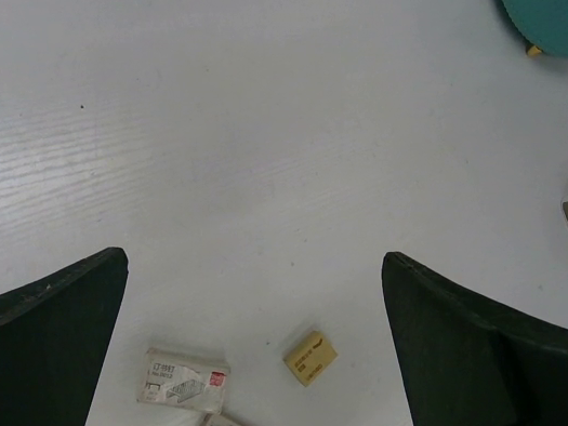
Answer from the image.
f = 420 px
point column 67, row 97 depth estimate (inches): 10.8
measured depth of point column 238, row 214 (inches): 11.9
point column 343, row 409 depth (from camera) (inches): 12.2
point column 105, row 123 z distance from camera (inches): 11.0
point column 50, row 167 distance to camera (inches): 10.5
